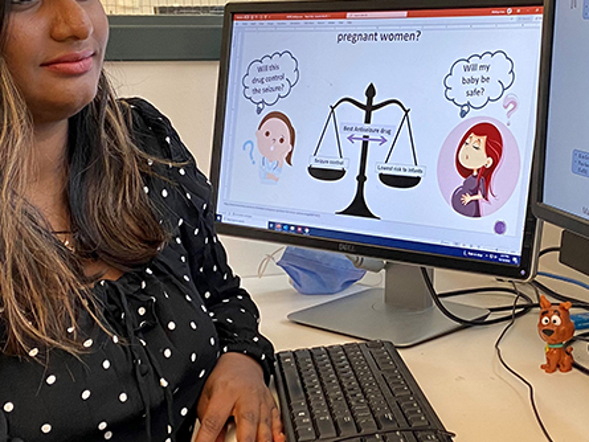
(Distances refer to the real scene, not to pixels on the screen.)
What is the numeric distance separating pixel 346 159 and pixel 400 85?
0.13m

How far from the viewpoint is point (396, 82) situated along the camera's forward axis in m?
1.27

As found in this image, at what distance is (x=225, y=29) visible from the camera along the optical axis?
4.76 ft

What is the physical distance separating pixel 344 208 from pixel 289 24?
29 centimetres

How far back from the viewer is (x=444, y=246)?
123cm

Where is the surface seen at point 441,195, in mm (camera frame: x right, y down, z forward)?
(198, -35, 1229)

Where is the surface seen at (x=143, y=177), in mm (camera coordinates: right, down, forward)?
(-196, -56, 1257)

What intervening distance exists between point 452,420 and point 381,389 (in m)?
0.09

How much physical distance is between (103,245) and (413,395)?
0.41 metres

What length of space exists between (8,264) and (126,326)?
158 millimetres

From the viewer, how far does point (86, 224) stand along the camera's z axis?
1.13 meters

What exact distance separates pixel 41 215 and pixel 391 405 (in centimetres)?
45

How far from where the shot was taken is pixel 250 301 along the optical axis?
134 cm

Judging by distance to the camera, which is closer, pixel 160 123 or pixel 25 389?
pixel 25 389

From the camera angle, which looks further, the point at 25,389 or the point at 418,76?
the point at 418,76

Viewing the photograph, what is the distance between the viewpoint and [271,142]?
1.40m

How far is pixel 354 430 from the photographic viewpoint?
0.92m

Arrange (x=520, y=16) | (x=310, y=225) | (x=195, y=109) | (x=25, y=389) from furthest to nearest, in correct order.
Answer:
(x=195, y=109)
(x=310, y=225)
(x=520, y=16)
(x=25, y=389)

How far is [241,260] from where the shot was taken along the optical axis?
5.69 feet

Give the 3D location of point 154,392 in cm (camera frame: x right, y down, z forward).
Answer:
(-15, 19, 105)

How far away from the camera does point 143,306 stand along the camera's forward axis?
1.10 m

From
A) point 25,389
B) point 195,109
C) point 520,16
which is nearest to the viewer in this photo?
point 25,389

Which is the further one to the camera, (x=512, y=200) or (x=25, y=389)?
(x=512, y=200)
